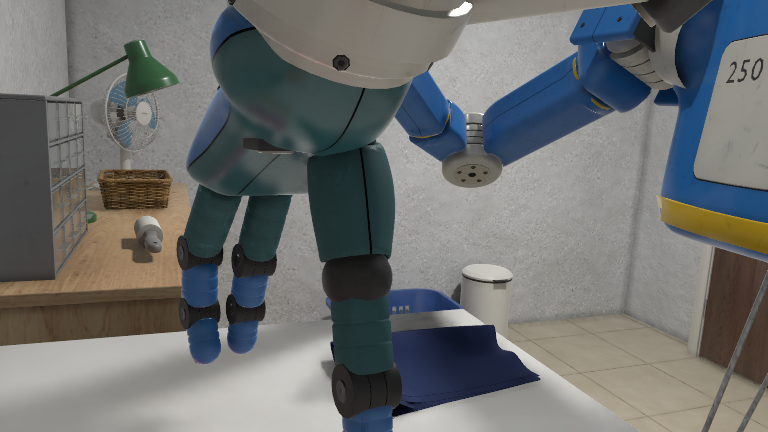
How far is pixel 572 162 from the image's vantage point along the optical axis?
310.2 centimetres

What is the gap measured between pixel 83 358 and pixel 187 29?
1965 mm

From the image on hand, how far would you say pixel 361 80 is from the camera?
138 mm

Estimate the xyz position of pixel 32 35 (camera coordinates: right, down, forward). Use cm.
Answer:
(-101.8, -52.3, 165.4)

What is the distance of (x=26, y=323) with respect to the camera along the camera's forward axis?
88.9 centimetres

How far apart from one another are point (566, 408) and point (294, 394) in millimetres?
285

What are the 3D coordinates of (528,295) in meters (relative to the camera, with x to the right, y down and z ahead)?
(0.799, 0.440, 3.158)

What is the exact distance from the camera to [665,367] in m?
2.673

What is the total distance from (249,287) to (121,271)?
85.9cm

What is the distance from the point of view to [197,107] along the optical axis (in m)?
2.399

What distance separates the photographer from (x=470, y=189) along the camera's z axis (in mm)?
2915

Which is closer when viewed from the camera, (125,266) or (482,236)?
(125,266)

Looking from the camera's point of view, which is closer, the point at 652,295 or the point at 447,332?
the point at 447,332

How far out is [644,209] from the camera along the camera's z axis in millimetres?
3262

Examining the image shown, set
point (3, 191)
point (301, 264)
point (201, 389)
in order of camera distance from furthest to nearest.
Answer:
1. point (301, 264)
2. point (3, 191)
3. point (201, 389)

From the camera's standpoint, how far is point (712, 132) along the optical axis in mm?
551

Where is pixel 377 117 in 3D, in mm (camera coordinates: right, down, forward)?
(-2, -27, 157)

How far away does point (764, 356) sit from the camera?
2.501 m

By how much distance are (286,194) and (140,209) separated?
1544 millimetres

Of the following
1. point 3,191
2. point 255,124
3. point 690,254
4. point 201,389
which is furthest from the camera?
point 690,254

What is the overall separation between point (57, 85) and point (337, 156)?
2.193 metres

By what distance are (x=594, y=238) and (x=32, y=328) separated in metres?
2.930

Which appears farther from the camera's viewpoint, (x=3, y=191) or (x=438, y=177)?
(x=438, y=177)
